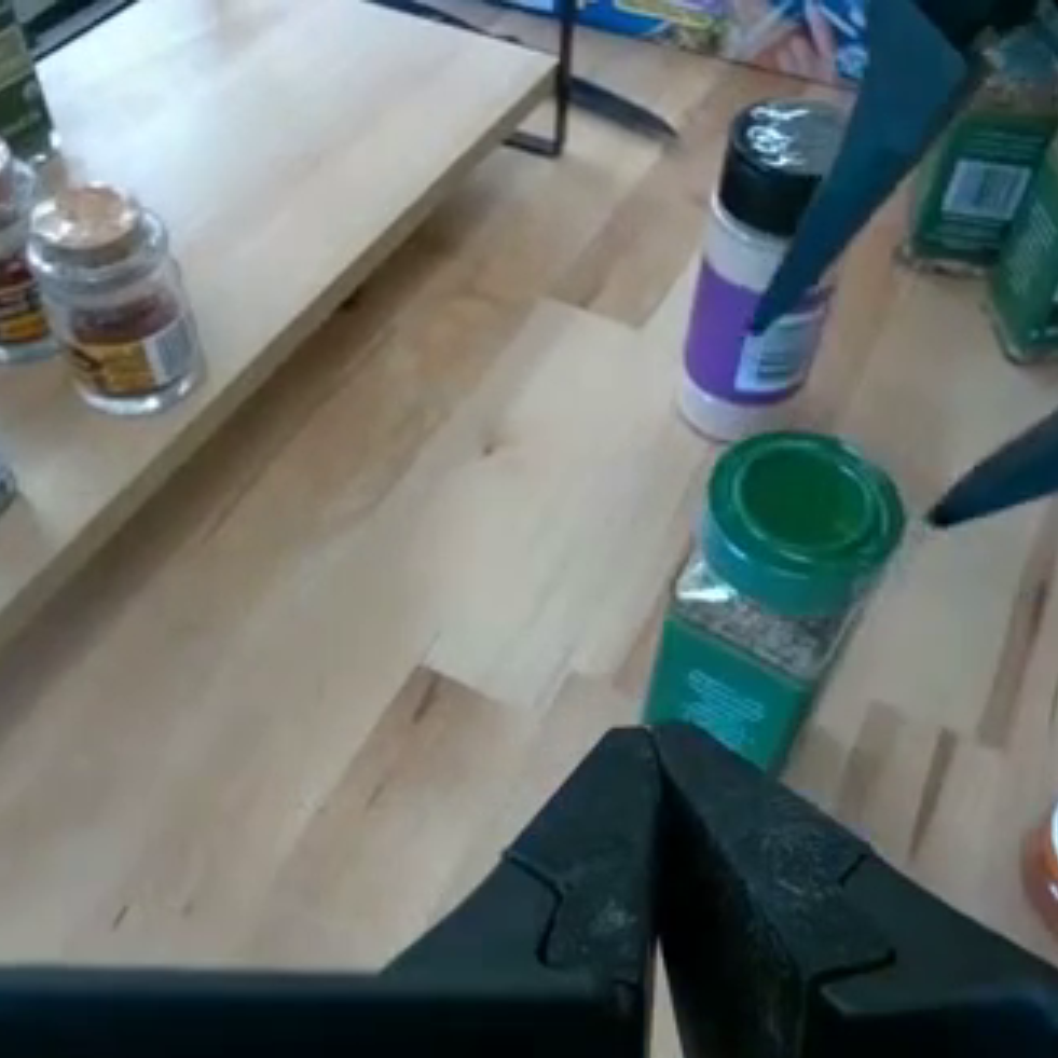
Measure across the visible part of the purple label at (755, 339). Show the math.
True size ~ 4.3 cm
Edges: (690, 326), (814, 352)
Size in the image = sqrt((814 - 690)**2 + (352 - 326)**2) = 127 px
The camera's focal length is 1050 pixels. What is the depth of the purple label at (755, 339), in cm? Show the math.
Distance from the camera = focal length * true size / size in the image = 1050 * 4.3 / 127 = 35.6 cm
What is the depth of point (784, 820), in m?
0.080
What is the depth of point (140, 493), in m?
0.319
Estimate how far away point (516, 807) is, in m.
0.304
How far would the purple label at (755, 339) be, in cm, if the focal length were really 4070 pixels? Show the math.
Distance from the camera = focal length * true size / size in the image = 4070 * 4.3 / 127 = 137.8 cm
